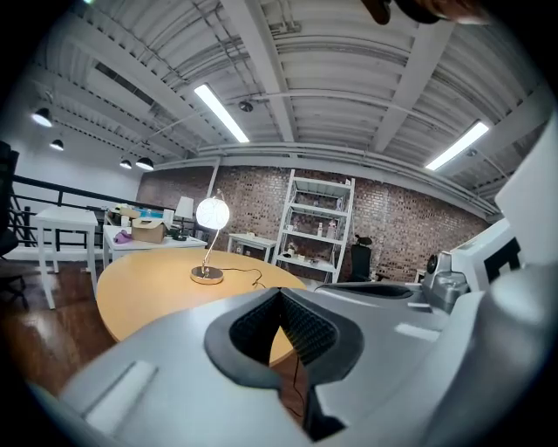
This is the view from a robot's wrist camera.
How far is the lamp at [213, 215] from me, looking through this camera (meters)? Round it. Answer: 0.46 meters.
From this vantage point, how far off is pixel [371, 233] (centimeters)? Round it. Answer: 219 centimeters.
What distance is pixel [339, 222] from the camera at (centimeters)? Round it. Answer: 232 centimeters.
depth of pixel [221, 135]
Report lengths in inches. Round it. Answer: 111 inches.
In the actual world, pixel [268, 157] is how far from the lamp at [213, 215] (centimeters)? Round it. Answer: 285 centimeters.
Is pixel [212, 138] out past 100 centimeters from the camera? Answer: Yep.
